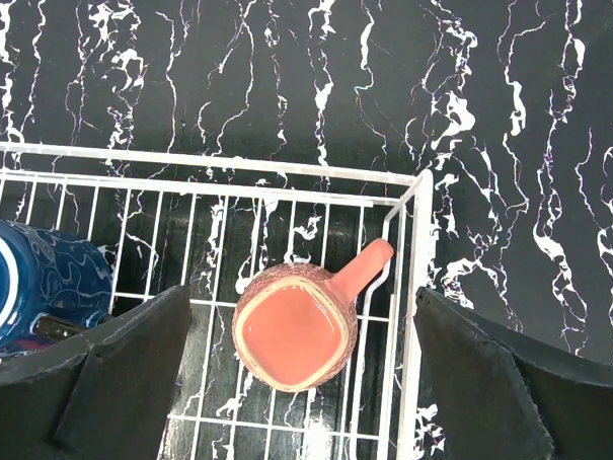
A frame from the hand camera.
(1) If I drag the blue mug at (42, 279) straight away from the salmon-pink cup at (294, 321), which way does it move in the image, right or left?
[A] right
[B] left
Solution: B
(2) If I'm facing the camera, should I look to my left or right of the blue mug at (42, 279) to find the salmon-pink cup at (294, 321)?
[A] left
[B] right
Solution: A
